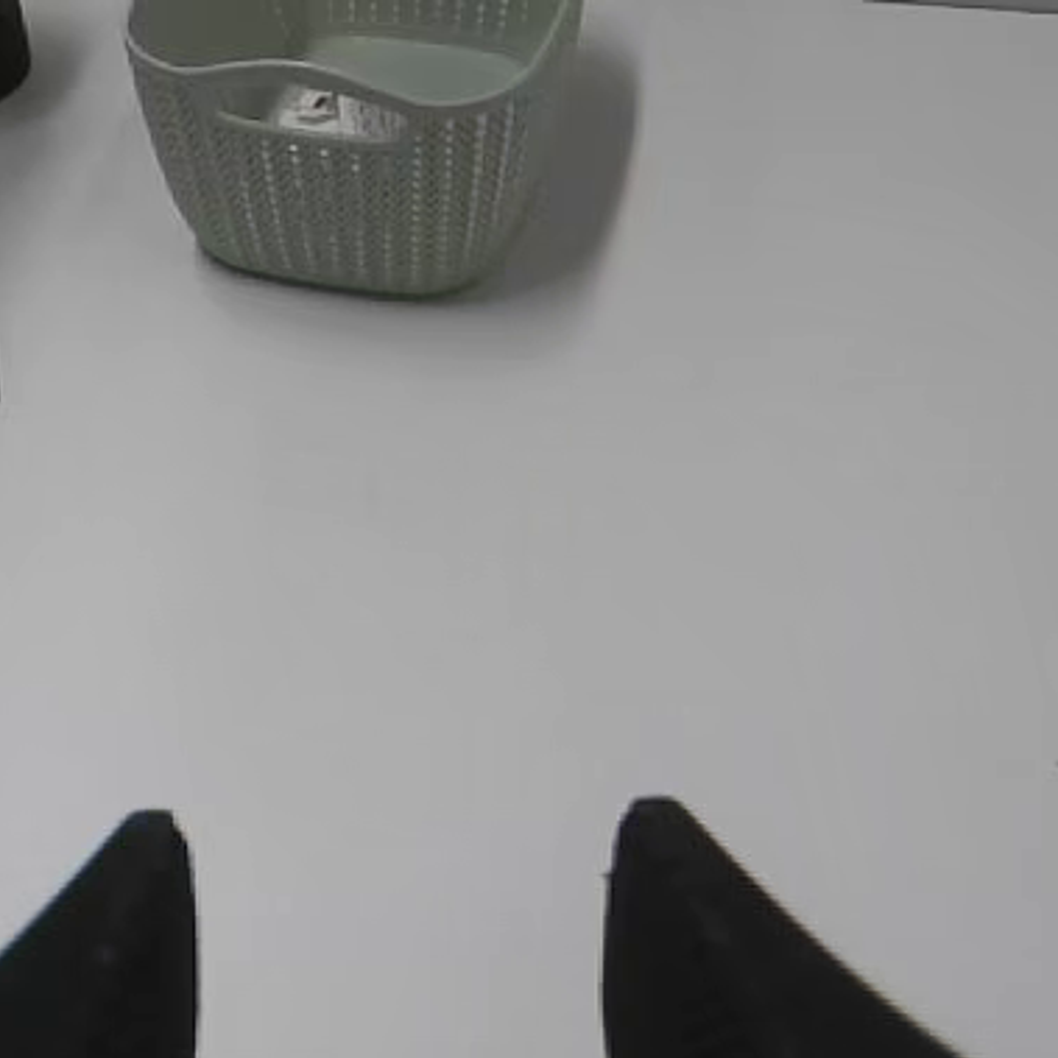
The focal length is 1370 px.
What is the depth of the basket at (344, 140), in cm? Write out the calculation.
Real size ≈ 13.8 cm
Edges: (154, 147), (545, 147)
Size in pixels = 545 - 154 = 391 px
Distance = focal length * real size / size in pixels = 1370 * 13.8 / 391 = 48.4 cm
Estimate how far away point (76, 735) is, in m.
0.40
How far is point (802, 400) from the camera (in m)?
0.48
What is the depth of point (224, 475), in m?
0.46
